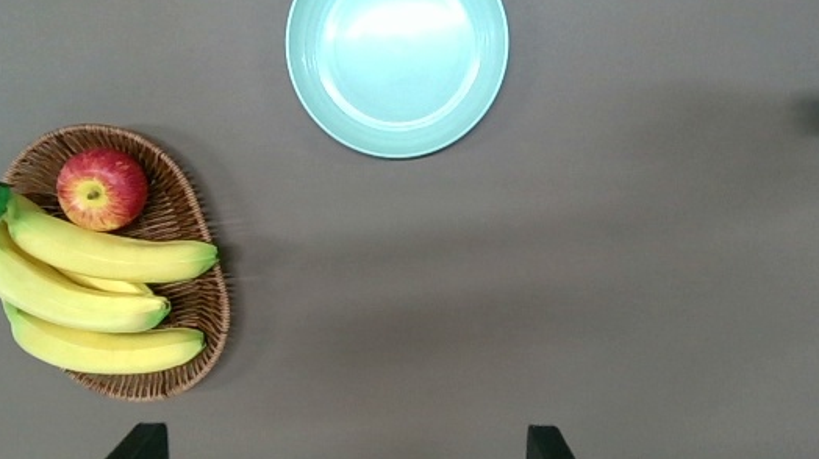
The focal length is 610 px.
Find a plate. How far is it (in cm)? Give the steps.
Location: (399, 24)
Edges: (286, 42), (507, 42)
Span in pixels = 507 - 286 = 221 px
True span ≈ 19.4 cm
Distance from the camera = focal length × true span / span in pixels = 610 × 19.4 / 221 = 53.5 cm
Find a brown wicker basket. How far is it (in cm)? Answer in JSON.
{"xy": [172, 214], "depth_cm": 58.1}
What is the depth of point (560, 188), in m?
0.568
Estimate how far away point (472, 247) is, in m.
0.583
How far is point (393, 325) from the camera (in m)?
0.603
